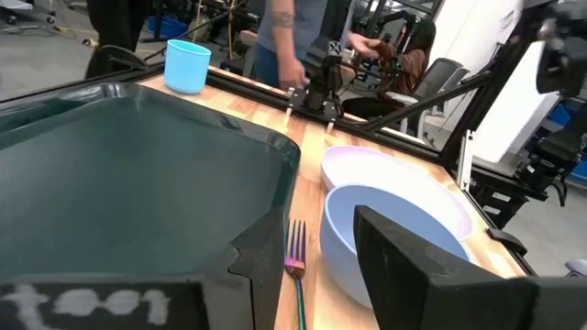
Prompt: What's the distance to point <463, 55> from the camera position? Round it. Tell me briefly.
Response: Roughly 10 ft.

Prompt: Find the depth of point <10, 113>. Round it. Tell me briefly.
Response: Approximately 1 ft.

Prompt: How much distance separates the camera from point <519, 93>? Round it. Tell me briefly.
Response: 11 ft.

